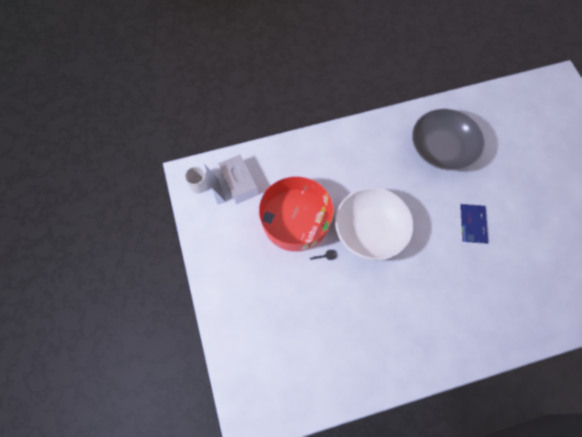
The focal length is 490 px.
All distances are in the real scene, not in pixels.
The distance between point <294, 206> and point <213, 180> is 0.176 m.
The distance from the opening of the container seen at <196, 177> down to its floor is 0.040 m.
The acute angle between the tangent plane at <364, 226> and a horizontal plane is 0 deg.
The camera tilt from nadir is 22 deg.
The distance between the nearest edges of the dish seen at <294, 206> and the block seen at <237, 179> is 0.025 m.
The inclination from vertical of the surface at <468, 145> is 55 deg.
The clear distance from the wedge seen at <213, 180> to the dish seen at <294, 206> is 0.083 m.
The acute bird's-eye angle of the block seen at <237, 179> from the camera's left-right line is 64 deg.
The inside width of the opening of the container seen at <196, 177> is 0.040 m.
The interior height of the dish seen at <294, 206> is 0.052 m.
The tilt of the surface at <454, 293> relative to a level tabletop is 0 deg.
